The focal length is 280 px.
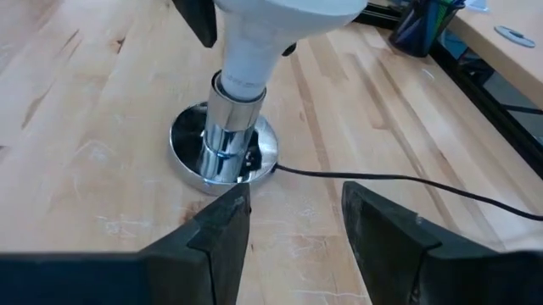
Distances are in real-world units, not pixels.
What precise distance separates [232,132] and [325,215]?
0.109m

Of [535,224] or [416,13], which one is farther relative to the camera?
[416,13]

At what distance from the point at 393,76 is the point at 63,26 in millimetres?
467

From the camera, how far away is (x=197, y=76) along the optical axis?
32.8 centimetres

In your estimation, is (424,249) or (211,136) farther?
(211,136)

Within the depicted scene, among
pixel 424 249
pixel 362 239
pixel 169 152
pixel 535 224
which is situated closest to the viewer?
pixel 424 249

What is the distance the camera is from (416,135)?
0.354 meters

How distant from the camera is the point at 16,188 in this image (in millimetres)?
195

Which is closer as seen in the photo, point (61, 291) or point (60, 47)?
point (61, 291)

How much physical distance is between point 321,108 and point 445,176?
163 mm

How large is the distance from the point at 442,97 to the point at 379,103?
14.1 cm

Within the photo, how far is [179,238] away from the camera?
0.208 feet

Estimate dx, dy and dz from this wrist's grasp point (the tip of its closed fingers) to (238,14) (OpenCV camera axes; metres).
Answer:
(-0.026, -0.087, 0.026)

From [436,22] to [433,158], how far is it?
29.7 cm

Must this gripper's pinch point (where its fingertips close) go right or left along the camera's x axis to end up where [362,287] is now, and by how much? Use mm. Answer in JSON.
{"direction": "right", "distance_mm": 60}

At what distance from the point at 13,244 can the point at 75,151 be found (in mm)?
79

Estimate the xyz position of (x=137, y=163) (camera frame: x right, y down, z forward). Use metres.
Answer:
(-0.112, 0.010, 0.231)

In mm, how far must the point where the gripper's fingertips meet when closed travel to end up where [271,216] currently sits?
125

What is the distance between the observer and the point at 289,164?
0.271m

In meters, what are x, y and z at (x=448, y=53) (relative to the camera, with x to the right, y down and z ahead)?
(0.340, -0.187, 0.517)

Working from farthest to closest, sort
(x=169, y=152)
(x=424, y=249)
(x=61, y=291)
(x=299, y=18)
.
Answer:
(x=169, y=152), (x=299, y=18), (x=424, y=249), (x=61, y=291)

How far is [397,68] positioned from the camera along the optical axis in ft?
1.550

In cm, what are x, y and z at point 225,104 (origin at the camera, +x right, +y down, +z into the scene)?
(-3.1, -3.3, 19.4)

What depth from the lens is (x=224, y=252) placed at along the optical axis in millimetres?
66

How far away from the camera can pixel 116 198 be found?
0.682ft

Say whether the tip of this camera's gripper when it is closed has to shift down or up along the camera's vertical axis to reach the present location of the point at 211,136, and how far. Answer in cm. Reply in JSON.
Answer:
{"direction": "up", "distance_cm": 3.1}

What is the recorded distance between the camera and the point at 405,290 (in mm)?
66
